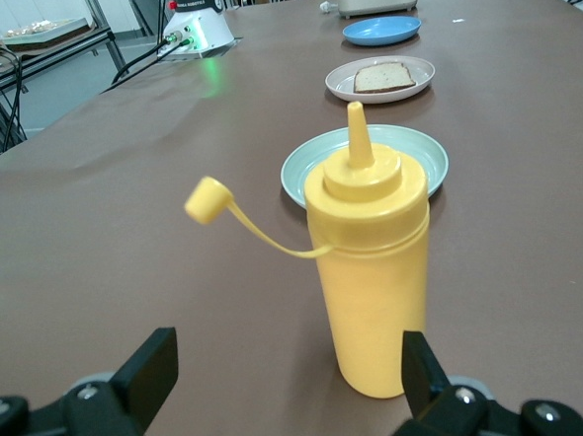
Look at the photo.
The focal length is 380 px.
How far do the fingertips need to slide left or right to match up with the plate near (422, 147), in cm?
Right 14.5 centimetres
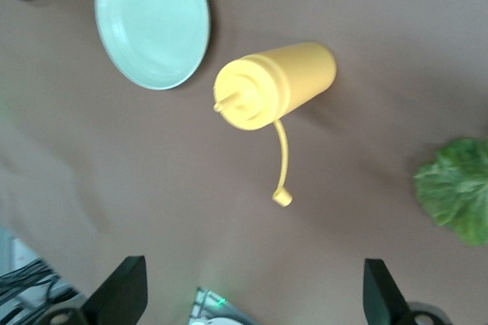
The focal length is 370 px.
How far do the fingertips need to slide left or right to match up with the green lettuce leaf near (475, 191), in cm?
Right 22.2 centimetres
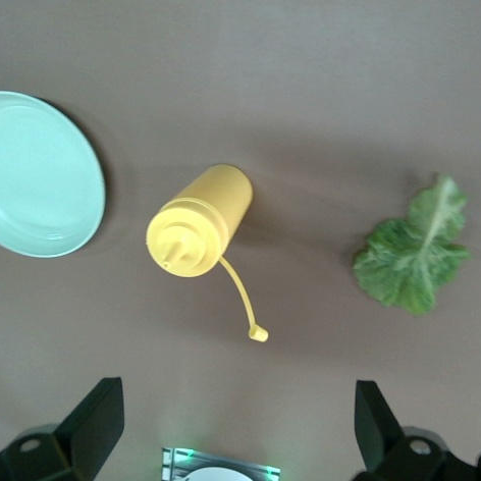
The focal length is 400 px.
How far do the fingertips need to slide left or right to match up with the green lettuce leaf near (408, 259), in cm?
Right 17.3 centimetres
